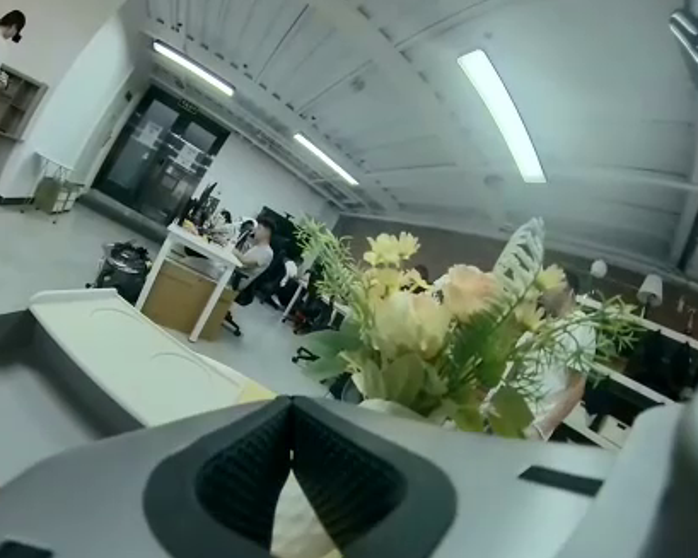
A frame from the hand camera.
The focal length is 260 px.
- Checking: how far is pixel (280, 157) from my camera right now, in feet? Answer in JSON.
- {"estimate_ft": 13.3}
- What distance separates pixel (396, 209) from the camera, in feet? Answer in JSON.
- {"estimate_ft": 14.9}
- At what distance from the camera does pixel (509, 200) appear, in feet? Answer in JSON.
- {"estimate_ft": 9.5}
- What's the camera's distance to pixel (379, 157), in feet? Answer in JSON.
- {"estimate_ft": 11.5}
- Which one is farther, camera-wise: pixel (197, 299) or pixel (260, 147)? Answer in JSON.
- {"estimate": "pixel (260, 147)"}
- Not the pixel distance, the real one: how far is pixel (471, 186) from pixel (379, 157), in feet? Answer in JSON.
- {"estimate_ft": 4.3}
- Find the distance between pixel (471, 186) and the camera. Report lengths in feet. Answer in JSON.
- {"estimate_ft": 10.0}
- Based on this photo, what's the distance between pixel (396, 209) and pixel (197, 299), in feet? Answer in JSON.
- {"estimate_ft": 12.2}
